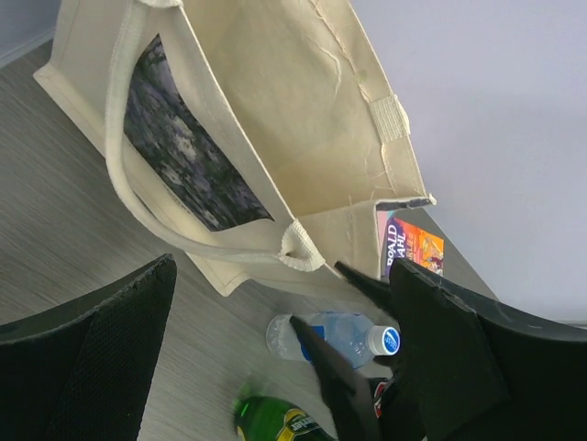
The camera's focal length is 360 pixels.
For the fingertips to be even with the bag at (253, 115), the arm must advance 31.2 cm.
The gap from the gripper tips to the Perrier bottle is around 35.7 cm.
The Euclidean distance from the gripper fingertips to the handle is 10.5 cm.
